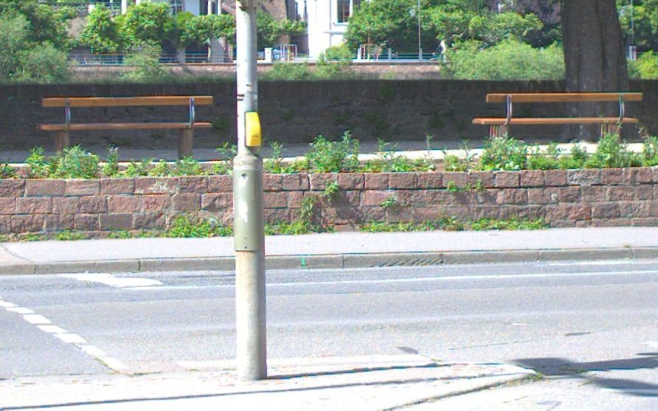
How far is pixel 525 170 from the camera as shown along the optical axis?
2853 centimetres

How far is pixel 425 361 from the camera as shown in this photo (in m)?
15.5

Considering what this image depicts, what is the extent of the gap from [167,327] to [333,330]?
1.39 m

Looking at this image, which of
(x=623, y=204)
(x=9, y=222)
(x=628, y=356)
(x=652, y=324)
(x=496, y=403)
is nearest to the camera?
(x=496, y=403)

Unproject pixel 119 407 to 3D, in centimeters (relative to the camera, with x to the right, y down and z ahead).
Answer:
(-105, 101, 1264)

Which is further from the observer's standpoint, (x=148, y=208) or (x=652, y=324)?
(x=148, y=208)

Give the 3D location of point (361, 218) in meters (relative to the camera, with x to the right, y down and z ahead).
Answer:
(0.36, 0.14, 27.54)

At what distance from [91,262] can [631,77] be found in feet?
44.9

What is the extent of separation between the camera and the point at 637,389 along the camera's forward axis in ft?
45.5

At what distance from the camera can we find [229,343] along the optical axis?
1643 centimetres

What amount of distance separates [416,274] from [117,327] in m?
5.23

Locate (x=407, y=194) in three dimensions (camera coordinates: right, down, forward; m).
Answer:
(0.86, -0.12, 27.71)

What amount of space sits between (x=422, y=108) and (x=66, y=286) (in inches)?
679

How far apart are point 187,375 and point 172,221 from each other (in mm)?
12195

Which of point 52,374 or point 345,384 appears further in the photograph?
point 52,374

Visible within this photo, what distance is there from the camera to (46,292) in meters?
20.6

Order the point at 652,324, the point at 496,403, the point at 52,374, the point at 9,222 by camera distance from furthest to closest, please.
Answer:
the point at 9,222, the point at 652,324, the point at 52,374, the point at 496,403

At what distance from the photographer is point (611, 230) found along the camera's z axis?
28235 millimetres

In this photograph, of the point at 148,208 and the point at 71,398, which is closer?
the point at 71,398

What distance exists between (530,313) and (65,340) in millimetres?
3635

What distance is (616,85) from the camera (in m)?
35.6

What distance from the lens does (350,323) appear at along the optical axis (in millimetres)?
17677

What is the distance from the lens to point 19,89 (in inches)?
1416
